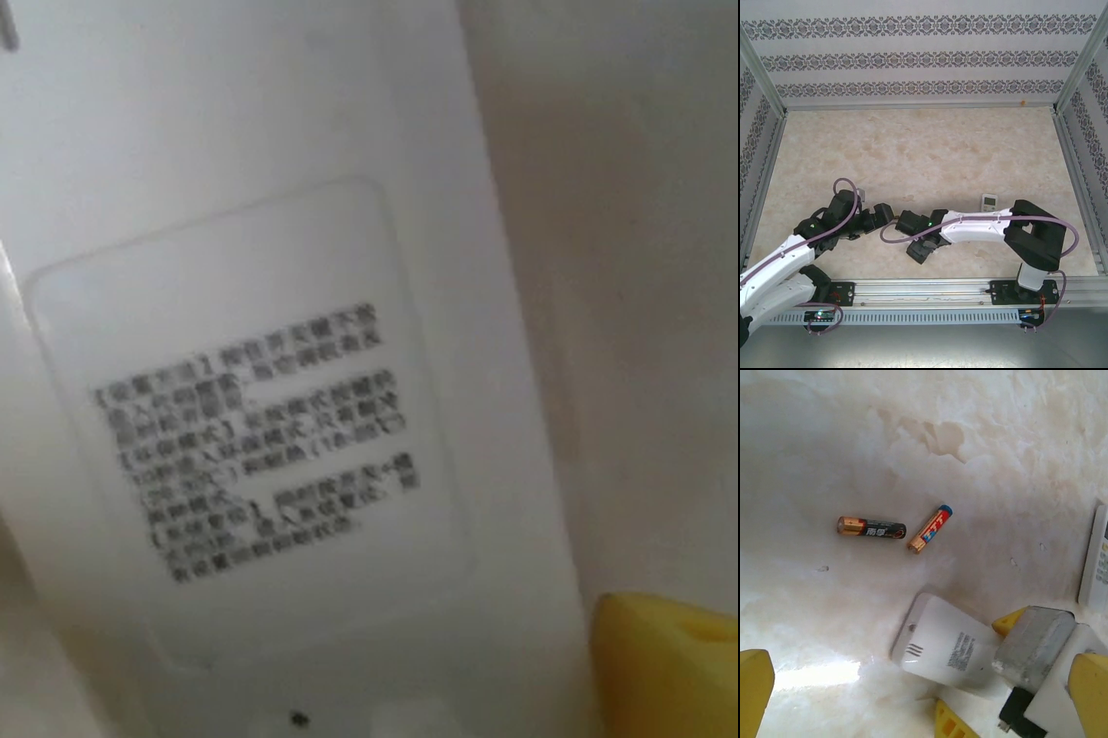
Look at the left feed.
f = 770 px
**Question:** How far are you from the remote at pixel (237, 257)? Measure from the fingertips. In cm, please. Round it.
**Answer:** 5 cm

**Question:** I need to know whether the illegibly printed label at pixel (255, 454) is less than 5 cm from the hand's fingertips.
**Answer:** yep

